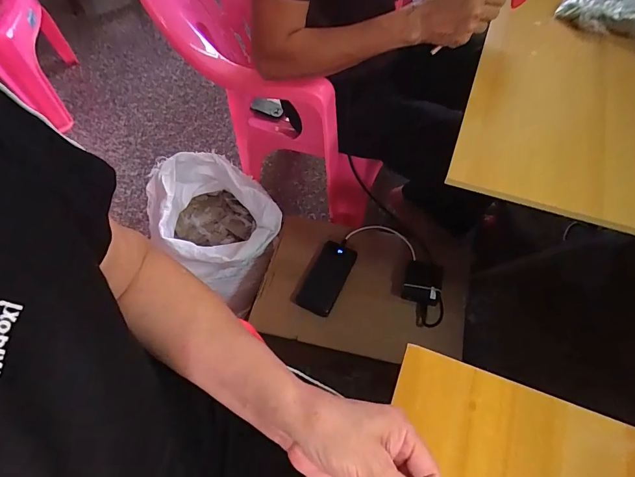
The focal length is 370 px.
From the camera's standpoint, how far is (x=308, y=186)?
3.828 feet

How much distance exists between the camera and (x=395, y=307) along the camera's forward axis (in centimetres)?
76.0

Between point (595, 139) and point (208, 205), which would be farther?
point (208, 205)

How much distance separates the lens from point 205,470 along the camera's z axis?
34.0 cm

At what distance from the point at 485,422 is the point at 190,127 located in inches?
49.94

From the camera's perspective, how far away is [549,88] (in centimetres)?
57.1

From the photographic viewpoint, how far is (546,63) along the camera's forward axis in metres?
0.601

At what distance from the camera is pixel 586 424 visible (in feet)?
1.139

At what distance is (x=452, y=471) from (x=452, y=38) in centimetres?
53.8

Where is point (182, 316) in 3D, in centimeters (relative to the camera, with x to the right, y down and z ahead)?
(-11.5, 6.7, 31.6)

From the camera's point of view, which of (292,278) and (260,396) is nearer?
(260,396)

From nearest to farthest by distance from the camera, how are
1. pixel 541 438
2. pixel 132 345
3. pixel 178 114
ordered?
pixel 132 345 → pixel 541 438 → pixel 178 114

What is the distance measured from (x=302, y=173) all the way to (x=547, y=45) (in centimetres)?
72.9

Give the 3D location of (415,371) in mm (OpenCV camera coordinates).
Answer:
(101, 136, 380)

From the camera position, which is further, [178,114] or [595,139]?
[178,114]

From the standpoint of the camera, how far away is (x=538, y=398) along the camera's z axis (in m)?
0.359

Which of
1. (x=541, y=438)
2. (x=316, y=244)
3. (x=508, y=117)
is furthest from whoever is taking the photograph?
(x=316, y=244)

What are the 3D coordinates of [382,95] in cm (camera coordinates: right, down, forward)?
(11.4, -25.3, 65.8)

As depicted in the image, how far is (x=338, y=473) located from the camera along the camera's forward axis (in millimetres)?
257

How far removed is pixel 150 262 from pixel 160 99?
50.55 inches

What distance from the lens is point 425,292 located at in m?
0.743

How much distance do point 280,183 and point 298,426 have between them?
0.960 meters

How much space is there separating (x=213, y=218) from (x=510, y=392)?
2.761 feet
